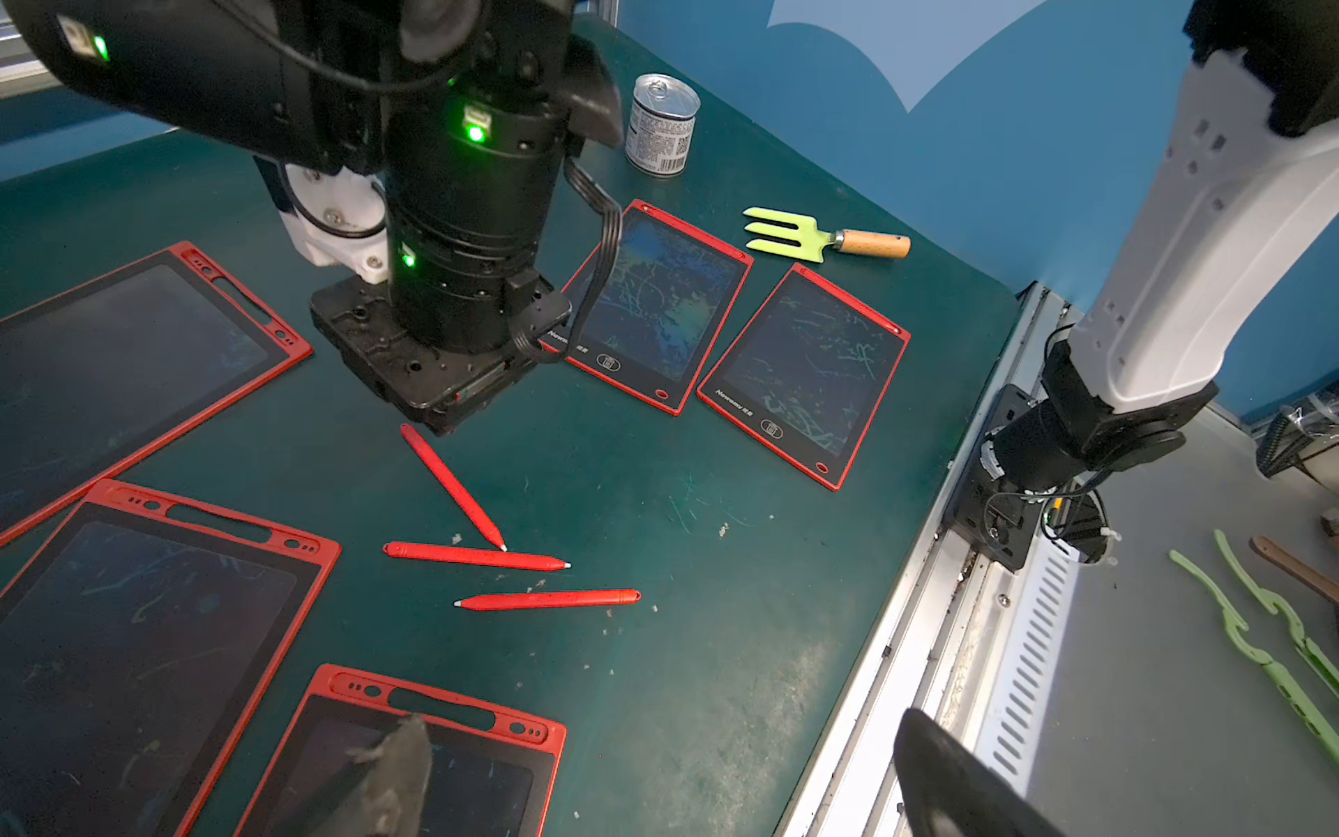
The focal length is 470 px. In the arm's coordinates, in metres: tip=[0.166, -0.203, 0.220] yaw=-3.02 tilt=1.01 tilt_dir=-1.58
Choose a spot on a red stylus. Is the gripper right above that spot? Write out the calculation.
Red stylus: at (425, 451)
Where the gripper would land: (588, 739)
Error right in the picture ≈ -0.125 m
Error up in the picture ≈ 0.162 m
Picture right, in the arm's axes = (cos(yaw), sin(yaw)) = (cos(-3.02), sin(-3.02)) = (-0.993, -0.121)
Picture up, in the arm's axes = (-sin(yaw), cos(yaw)) = (0.121, -0.993)
Move = error right × picture right + error up × picture up = -0.125 × (-0.993, -0.121) + 0.162 × (0.121, -0.993) = (0.144, -0.146) m
Goal = tip + move = (0.166, -0.203) + (0.144, -0.146) = (0.310, -0.349) m
Distance to move = √(0.144² + (-0.146)²) = 0.205 m
Lined up (within 0.02 m)? 0.205 ≥ 0.02, so no
